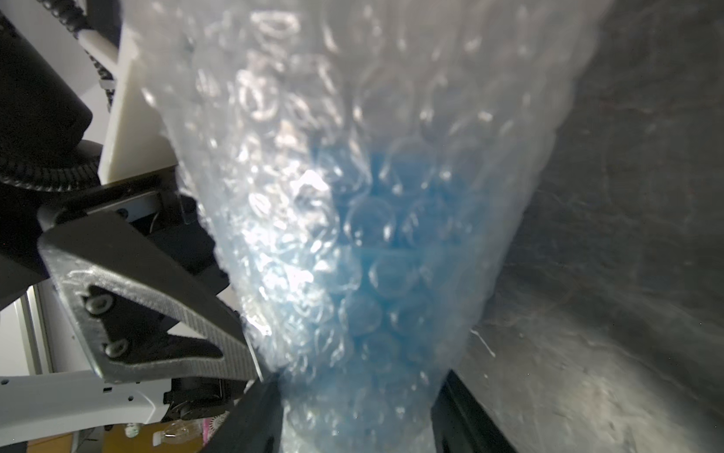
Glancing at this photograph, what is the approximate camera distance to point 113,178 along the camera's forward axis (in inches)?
4.14

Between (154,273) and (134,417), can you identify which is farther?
(134,417)

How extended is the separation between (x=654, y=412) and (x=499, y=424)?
0.060 m

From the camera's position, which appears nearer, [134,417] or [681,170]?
[681,170]

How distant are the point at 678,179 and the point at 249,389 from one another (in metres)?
0.133

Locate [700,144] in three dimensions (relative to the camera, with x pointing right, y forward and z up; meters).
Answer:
(0.091, 0.080, 0.021)

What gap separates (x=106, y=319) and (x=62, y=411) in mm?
339

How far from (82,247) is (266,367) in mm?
76

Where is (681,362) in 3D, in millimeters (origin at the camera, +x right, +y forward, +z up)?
(90, 86, -36)

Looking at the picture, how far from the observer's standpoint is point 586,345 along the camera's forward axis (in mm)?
105

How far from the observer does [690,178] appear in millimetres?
82

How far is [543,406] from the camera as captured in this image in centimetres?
11.9

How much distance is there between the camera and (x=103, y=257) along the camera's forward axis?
0.098m

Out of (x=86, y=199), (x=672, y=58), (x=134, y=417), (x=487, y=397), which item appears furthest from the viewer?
(x=134, y=417)

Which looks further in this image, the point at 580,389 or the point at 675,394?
the point at 580,389

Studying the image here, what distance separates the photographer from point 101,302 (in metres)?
0.106

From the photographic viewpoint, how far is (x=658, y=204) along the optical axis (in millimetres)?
87

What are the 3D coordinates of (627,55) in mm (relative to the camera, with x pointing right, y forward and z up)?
(83, 91, 49)

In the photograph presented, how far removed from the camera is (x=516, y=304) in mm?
126

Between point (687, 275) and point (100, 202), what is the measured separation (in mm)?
191

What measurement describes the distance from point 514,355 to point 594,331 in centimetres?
3.5

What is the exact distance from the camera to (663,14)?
0.083 meters

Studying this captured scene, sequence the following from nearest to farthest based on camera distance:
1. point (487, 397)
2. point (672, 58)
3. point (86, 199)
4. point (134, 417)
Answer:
point (672, 58)
point (86, 199)
point (487, 397)
point (134, 417)
